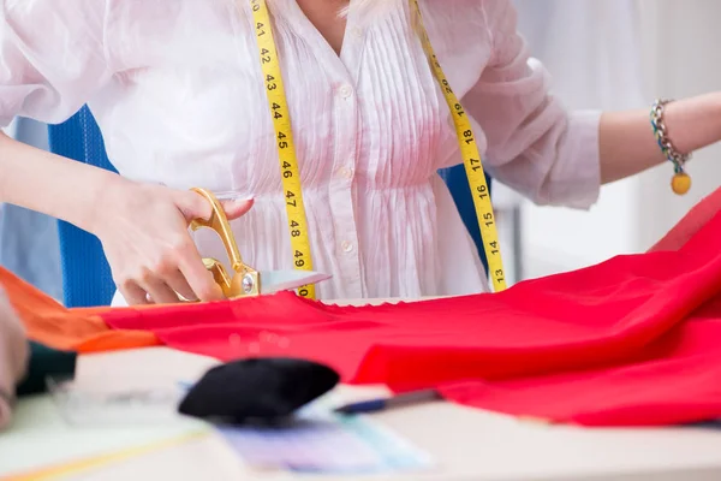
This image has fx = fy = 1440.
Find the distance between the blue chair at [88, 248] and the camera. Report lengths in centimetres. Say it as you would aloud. One hundred forty-three centimetres.
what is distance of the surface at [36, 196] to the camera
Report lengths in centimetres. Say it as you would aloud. One hundred twenty centimetres.
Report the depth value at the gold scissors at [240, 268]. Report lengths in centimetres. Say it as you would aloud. One hundred ten centimetres.
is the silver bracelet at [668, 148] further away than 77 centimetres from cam Yes.
